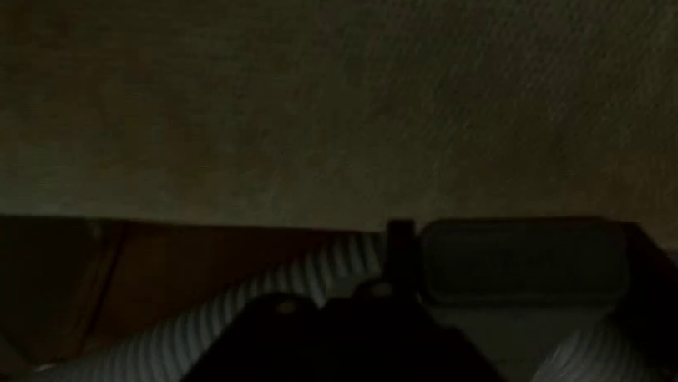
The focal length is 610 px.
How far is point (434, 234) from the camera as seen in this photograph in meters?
0.157

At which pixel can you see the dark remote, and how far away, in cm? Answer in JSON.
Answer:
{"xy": [527, 267], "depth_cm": 15.0}

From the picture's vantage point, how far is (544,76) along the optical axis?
0.653 ft

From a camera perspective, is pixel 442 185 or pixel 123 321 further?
pixel 123 321

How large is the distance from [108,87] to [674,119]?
0.196 m

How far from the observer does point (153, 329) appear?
673mm

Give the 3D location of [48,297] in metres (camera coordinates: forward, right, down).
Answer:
(1.068, -0.478, 0.176)

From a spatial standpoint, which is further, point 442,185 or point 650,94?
point 442,185

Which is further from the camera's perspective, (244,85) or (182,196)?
(182,196)

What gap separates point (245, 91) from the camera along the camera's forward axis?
21.1 cm

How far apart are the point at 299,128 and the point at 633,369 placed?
0.503m

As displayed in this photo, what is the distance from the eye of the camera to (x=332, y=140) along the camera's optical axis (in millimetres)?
227

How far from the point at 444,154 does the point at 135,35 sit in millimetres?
114

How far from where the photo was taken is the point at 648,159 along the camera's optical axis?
0.732 ft

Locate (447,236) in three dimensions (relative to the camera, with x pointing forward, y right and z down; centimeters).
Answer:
(15.7, 2.8, 1.2)

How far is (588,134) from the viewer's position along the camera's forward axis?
217mm

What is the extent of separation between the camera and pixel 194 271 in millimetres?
869

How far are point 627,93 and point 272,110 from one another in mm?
122
